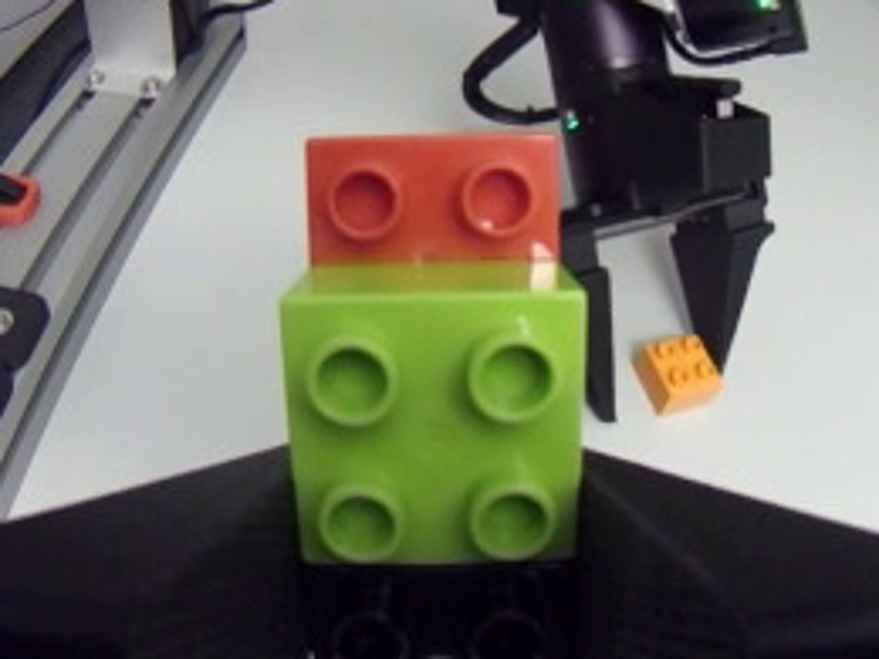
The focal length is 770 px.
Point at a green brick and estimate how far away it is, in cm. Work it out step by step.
Position in the image: (431, 346)
Edges: (289, 413), (579, 413)
Apparent size = 579 − 289 = 290 px
Real size ≈ 3.2 cm
Depth = focal length × real size ÷ apparent size = 770 × 3.2 ÷ 290 = 8.5 cm
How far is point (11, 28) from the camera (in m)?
1.52
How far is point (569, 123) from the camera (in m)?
0.34
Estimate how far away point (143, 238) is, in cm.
39.5
